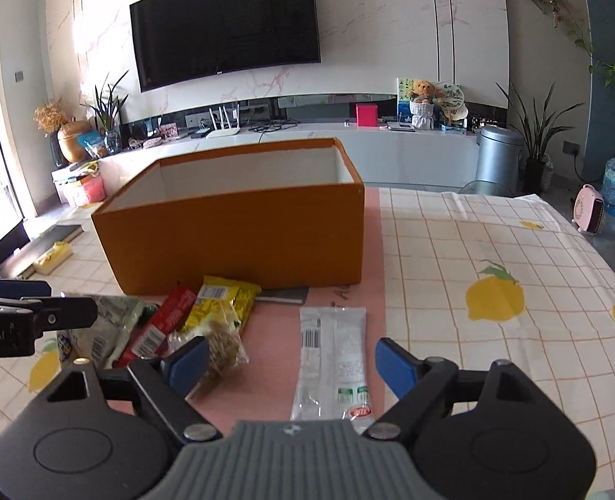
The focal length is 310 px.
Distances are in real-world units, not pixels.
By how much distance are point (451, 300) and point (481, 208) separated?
27.0 centimetres

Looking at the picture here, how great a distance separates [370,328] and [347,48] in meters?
1.751

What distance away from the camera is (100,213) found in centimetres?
27.8

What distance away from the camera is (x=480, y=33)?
1.296 meters

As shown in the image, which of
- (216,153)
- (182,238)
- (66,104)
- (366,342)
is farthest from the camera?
(66,104)

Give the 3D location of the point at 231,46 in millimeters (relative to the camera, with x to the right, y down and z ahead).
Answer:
(-418, -1177, 1479)

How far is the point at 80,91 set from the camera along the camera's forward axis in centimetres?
170.7

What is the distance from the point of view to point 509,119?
61.04 inches

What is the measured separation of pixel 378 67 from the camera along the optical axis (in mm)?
1556

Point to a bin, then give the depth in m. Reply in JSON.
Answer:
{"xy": [499, 157], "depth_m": 1.284}

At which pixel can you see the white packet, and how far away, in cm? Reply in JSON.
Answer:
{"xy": [332, 358], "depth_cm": 24.2}

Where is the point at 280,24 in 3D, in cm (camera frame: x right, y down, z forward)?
(-13.3, -124.7, 138.5)

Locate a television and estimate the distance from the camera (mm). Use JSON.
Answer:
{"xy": [227, 32], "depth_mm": 1432}

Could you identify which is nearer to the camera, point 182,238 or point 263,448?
point 263,448

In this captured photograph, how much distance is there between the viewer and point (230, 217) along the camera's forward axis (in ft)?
0.944

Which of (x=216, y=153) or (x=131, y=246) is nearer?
(x=131, y=246)

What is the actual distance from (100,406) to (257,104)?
6.488 ft

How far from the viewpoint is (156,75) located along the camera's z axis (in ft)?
5.231

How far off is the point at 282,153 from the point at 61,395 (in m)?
0.442

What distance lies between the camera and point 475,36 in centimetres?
131.7
